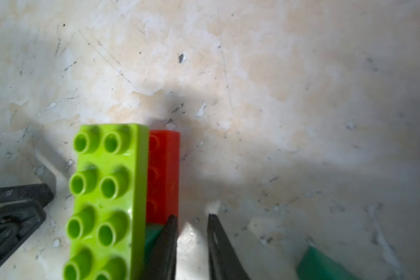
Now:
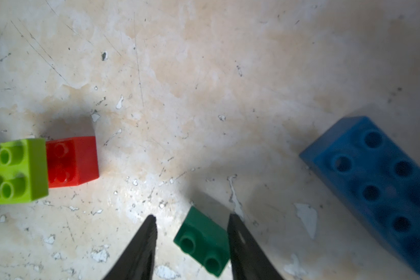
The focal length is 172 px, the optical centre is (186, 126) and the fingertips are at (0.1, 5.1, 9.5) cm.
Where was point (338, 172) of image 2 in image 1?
out of view
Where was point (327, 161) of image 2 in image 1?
out of view
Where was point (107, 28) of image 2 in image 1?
[185, 28]
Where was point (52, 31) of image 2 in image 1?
[121, 36]
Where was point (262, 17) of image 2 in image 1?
out of view
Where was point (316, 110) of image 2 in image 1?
out of view
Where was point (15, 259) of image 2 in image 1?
out of view
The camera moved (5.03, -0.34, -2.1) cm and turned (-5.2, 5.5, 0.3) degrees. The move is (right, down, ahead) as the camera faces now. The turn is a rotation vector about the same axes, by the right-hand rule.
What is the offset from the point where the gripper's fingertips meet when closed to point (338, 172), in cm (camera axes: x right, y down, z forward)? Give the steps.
In image 1: out of view, so can't triangulate
Estimated depth ≈ 8.1 cm
Right of the camera ≈ 7.1 cm
Down from the camera ≈ 2.0 cm
From the fingertips = (right, down, depth) - fingertips = (7.1, 2.0, 8.1) - (0.1, 5.1, 9.5) = (7.0, -3.1, -1.4) cm
If I closed now, would that point be between the fingertips? no
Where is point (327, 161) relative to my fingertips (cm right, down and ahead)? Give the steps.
In image 1: out of view, so can't triangulate
Estimated depth ≈ 8.5 cm
Right of the camera = (x - centre x) * depth / focal length = (327 - 186) * 8.5 / 172 = 7.0 cm
Down from the camera = (y - centre y) * depth / focal length = (161 - 126) * 8.5 / 172 = 1.7 cm
From the fingertips = (right, down, depth) - fingertips = (7.0, 1.7, 8.5) - (0.1, 5.1, 9.5) = (6.9, -3.4, -1.0) cm
If I closed now, would that point be between the fingertips? no
